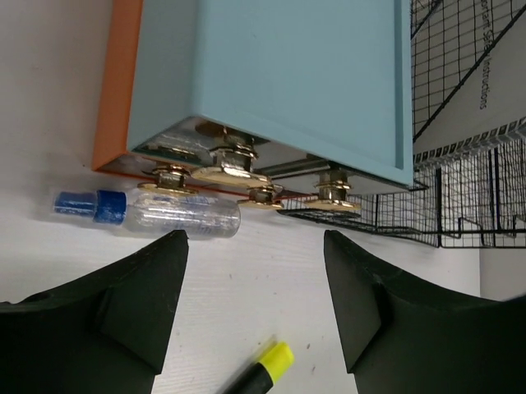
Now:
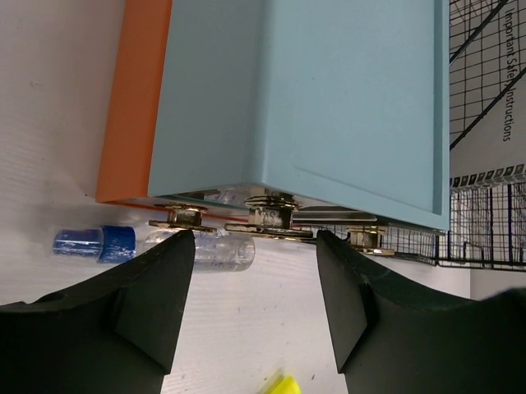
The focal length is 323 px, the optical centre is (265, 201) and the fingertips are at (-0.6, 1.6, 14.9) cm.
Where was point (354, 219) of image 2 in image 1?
[314, 169]
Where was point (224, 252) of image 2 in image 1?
[211, 218]
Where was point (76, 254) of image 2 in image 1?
[74, 212]
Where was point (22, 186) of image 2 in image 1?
[28, 156]
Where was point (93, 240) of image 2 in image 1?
[88, 201]
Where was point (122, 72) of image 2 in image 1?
[111, 55]
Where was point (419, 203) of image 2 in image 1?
[379, 155]
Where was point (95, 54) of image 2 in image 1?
[88, 42]
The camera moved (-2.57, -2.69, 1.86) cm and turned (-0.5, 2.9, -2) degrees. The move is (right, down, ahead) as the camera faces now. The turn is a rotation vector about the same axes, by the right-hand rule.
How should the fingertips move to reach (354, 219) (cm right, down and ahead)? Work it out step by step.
Match in image 1: (314, 169)
Lens distortion: small
Without the rotation = (314, 169) rotated by (0.5, -2.9, 2) degrees = (299, 168)
Shift in x = 299 - 354 = -55 px
Pixels from centre = 299 - 265 = 34 px
Depth = (focal length * move right - pixels from centre * move ahead) / shift = (323 * (-2.57) - 34 * 1.86) / (-55) = (-830.11 - 63.24) / (-55) = -893.35 / (-55) = 16.2 cm
Right of the camera = (x - centre x) * depth / focal length = (354 - 265) * 16.2 / 323 = 4.5 cm
Down from the camera = (y - centre y) * depth / focal length = (219 - 201) * 16.2 / 323 = 0.9 cm
Offset = (right, down, depth) - fingertips = (4.5, 0.9, 16.2) - (-0.6, 1.6, 14.9) = (5.1, -0.7, 1.3) cm
Would the fingertips close on that exact spot? no
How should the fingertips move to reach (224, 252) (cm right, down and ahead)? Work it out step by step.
Match in image 1: (211, 218)
Lens distortion: small
Without the rotation = (211, 218) rotated by (0.5, -2.9, 2) degrees = (194, 213)
Shift in y = 213 - 252 = -39 px
Pixels from centre = 213 - 201 = 12 px
Depth = (focal length * move down - pixels from centre * move ahead) / shift = (323 * (-2.69) - 12 * 1.86) / (-39) = (-868.87 - 22.32) / (-39) = -891.19 / (-39) = 22.9 cm
Right of the camera = (x - centre x) * depth / focal length = (224 - 265) * 22.9 / 323 = -2.9 cm
Down from the camera = (y - centre y) * depth / focal length = (252 - 201) * 22.9 / 323 = 3.6 cm
Offset = (right, down, depth) - fingertips = (-2.9, 3.6, 22.9) - (-0.6, 1.6, 14.9) = (-2.3, 2.0, 8.0) cm
Would the fingertips close on that exact spot? no
